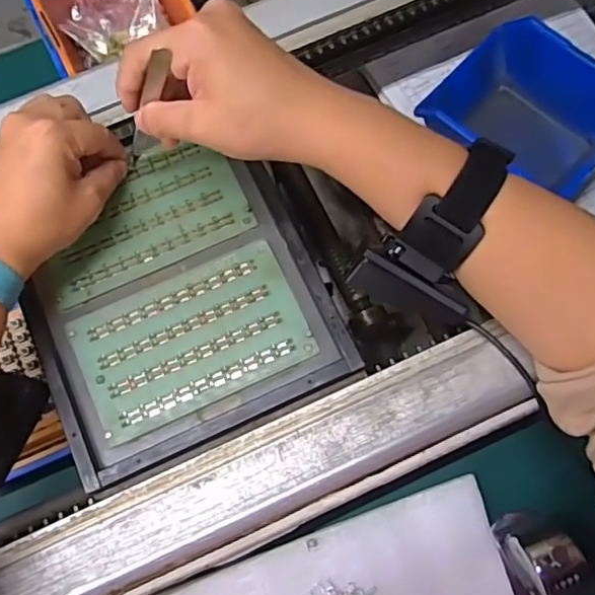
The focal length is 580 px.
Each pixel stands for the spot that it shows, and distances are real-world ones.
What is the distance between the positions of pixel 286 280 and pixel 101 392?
13.4 centimetres

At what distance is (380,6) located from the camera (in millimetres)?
434

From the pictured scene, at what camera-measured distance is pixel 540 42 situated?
485 mm

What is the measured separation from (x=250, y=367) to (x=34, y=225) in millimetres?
147

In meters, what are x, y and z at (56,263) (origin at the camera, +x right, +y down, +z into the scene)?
(-0.158, -0.023, 0.378)

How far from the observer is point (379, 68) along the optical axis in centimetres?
53.1

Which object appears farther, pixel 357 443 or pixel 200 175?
pixel 200 175

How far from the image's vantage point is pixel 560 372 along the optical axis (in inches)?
12.38

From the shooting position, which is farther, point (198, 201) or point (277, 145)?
point (198, 201)

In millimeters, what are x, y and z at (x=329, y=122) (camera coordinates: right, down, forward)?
(16, -85, 288)

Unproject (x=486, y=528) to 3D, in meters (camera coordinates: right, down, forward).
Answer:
(0.119, 0.146, 0.369)

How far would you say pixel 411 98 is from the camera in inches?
20.80

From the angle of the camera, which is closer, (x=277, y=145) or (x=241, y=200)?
(x=277, y=145)

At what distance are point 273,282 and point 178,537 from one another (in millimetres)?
161

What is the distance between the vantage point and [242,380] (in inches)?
13.86

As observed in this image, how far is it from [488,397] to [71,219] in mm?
261

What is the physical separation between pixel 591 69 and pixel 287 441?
376 millimetres

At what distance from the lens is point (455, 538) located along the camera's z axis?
0.370 meters

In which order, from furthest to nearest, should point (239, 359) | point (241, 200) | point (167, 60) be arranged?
point (241, 200), point (239, 359), point (167, 60)

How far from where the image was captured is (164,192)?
39.1 centimetres

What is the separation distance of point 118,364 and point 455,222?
0.215 metres

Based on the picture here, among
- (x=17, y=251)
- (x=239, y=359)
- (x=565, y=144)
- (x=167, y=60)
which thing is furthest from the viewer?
(x=565, y=144)

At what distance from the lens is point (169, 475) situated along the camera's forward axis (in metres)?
0.330
